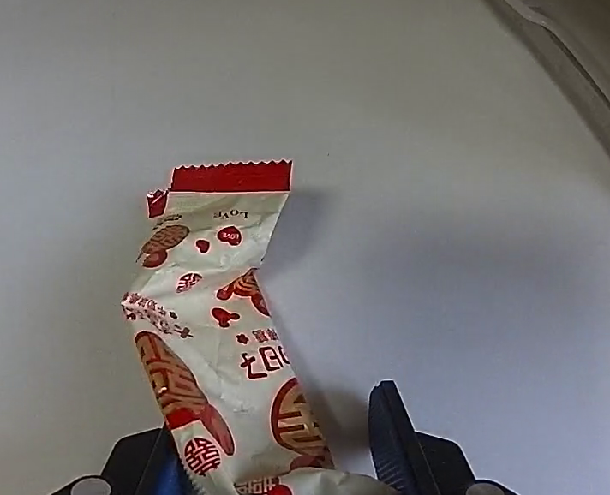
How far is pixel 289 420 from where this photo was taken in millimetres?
109

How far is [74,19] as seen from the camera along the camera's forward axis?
221mm

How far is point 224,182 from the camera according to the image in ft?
0.45

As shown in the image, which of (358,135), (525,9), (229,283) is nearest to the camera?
(229,283)

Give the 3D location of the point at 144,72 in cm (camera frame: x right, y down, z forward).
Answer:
(-6.4, -7.1, 19.7)

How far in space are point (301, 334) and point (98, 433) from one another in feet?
0.20

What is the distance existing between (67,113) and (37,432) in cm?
12.2

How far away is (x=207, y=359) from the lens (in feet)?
0.37

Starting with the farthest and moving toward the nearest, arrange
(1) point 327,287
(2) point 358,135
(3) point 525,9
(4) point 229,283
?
(3) point 525,9
(2) point 358,135
(1) point 327,287
(4) point 229,283

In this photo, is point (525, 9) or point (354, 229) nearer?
point (354, 229)

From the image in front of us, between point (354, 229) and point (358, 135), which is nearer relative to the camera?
point (354, 229)

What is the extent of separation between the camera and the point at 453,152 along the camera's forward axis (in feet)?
0.59

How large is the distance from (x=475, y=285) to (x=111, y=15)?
200mm

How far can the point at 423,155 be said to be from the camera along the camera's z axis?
178mm

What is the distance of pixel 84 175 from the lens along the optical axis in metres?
0.17

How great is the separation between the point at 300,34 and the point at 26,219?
5.33 inches

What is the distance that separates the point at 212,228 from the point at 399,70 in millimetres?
119

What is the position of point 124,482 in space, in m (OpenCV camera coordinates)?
(-0.032, 0.042, 0.082)

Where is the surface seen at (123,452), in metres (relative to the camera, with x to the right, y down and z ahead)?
(-0.035, 0.040, 0.092)

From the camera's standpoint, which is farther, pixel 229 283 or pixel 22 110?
pixel 22 110

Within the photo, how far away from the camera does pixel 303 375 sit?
5.28 inches

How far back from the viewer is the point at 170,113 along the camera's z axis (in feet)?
0.60

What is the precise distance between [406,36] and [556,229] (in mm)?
110
